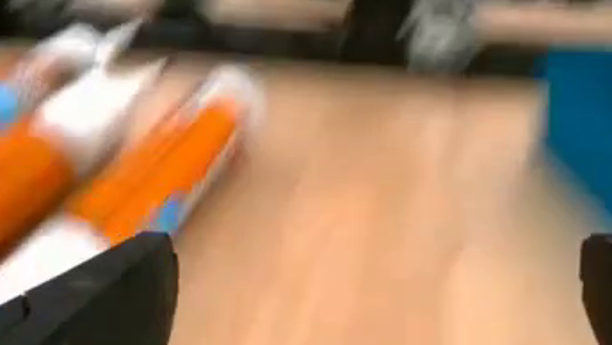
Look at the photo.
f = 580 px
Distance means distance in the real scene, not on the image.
[request] Report the point-to-point distance between point (x=253, y=136) and point (x=191, y=207). Tell me briefly.
[reply] I'd say 10.6 cm.
[request] Compute the depth of point (x=253, y=136) in camera coordinates. Tell me briefly.
[reply] It's roughly 41.8 cm from the lens.
[request] which is nearer, point (x=214, y=109) or point (x=518, y=127)
Tell me briefly.
[reply] Point (x=214, y=109) is nearer the lens.
[request] How far is point (x=555, y=166) from where the picture was taken? Tell me briefly.
[reply] Roughly 37.1 cm from the viewpoint.
[request] Estimate the distance between the camera and point (x=479, y=148). Tell me briefly.
[reply] It's roughly 40.1 cm from the lens.
